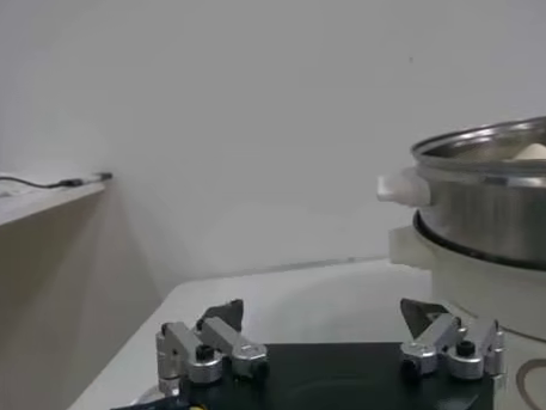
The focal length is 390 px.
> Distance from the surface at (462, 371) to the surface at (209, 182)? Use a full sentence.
Between the surface at (209, 182) and the surface at (462, 371), the distance is 60.1 cm.
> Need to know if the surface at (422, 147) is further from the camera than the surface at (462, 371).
Yes
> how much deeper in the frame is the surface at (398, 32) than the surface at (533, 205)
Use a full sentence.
From the camera, the surface at (398, 32) is more distant than the surface at (533, 205) by 36.5 cm.
